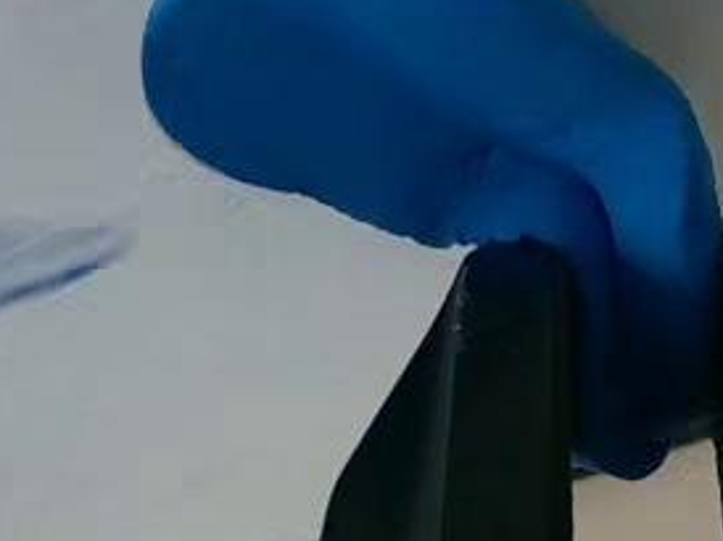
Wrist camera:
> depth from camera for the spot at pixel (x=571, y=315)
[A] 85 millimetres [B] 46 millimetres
[A]
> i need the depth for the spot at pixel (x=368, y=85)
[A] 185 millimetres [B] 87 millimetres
[B]
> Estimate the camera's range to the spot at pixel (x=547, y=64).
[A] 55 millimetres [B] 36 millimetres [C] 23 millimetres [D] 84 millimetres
[D]
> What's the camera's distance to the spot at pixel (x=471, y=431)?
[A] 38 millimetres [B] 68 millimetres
[B]
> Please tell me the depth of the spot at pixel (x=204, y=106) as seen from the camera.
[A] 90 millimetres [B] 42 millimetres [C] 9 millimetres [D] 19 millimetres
[A]
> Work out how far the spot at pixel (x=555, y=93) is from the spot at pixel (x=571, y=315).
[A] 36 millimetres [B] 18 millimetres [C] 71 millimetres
[B]
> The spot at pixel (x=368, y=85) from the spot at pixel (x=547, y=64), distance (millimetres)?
15 millimetres
